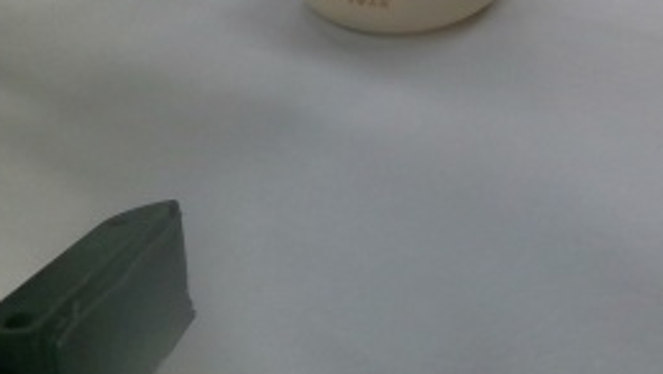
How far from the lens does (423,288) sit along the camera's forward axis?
152 millimetres

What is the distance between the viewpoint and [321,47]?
0.248 m

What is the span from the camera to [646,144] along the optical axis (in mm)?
177

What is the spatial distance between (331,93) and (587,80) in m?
0.100

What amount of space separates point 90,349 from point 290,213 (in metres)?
0.113

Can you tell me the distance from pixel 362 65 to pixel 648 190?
0.398 feet

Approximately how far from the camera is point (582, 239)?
0.508 feet

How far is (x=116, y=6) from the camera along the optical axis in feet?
0.993

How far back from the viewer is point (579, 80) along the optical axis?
206 millimetres

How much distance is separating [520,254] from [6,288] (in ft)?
0.500

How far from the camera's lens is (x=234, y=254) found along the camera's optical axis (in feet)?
0.560

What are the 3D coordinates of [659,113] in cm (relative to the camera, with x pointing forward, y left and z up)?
(18.7, -11.6, 2.6)

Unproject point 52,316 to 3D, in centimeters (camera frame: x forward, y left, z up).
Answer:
(6.4, 3.0, -1.4)

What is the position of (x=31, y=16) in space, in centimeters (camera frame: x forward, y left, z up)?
(30.7, 15.6, 9.0)

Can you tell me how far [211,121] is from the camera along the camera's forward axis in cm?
21.9

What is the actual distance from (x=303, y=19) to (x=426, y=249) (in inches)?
5.91

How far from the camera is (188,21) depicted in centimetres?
28.0

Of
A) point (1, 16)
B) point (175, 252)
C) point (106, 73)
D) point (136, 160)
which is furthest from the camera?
point (1, 16)

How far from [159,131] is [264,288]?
9.0cm

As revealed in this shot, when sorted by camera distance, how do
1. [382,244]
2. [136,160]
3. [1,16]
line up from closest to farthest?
[382,244] < [136,160] < [1,16]

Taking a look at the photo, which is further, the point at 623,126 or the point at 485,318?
the point at 623,126

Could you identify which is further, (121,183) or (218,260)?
(121,183)
